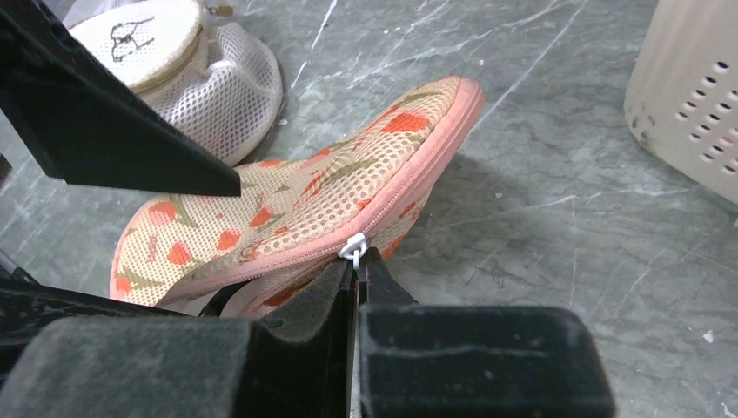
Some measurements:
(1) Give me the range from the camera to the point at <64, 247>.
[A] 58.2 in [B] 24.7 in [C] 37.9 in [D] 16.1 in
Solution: D
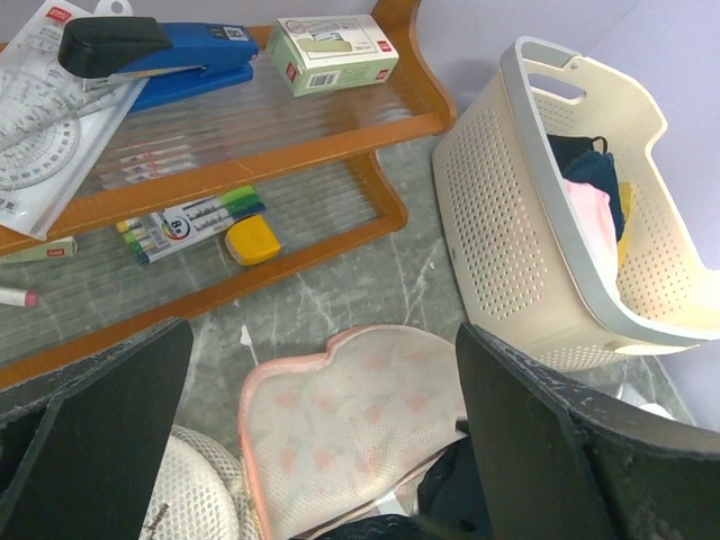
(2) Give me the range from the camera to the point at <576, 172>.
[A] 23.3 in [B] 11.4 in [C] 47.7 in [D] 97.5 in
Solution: A
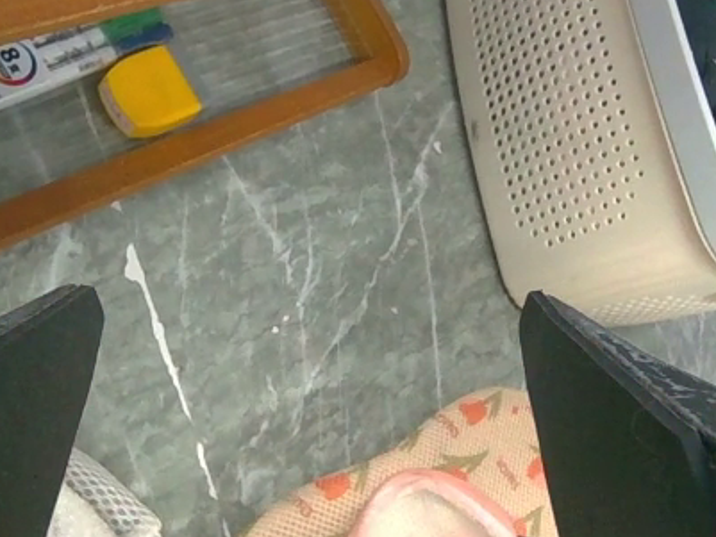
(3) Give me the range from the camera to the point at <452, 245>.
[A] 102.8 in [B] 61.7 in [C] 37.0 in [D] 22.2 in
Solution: D
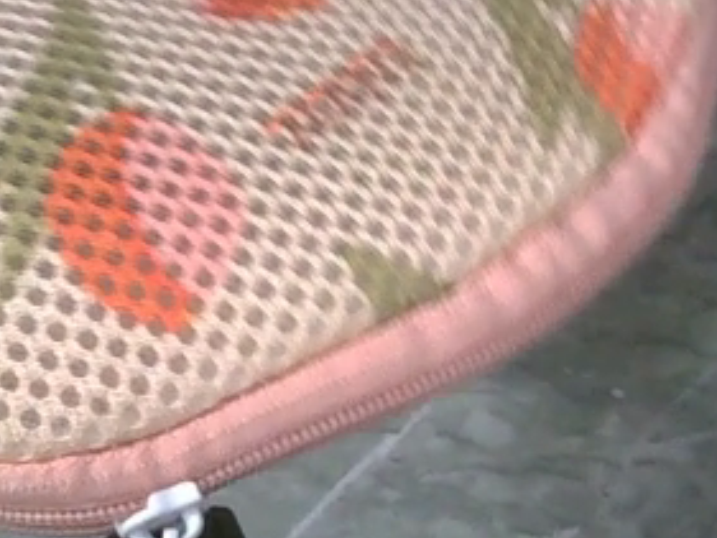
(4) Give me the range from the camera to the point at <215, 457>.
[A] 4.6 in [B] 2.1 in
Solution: A
